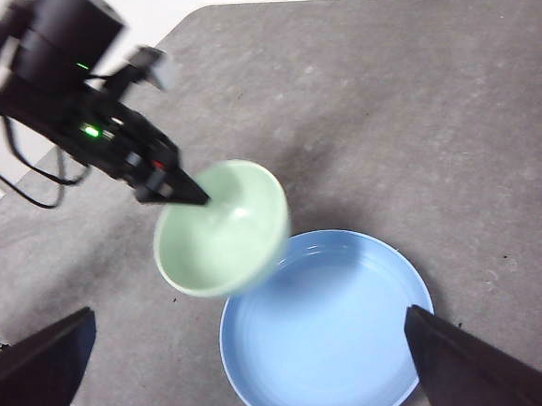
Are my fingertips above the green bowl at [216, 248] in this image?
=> no
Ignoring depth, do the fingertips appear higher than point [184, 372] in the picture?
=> yes
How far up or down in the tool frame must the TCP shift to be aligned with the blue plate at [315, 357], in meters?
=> 0.189 m down
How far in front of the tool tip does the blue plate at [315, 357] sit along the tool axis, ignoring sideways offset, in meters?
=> 0.212 m
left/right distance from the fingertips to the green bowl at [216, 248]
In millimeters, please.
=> 36 mm left
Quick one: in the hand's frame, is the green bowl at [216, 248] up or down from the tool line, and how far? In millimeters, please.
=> 120 mm down
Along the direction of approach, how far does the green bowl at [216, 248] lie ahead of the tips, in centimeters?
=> 30.3 cm
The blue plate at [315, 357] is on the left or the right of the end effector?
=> right
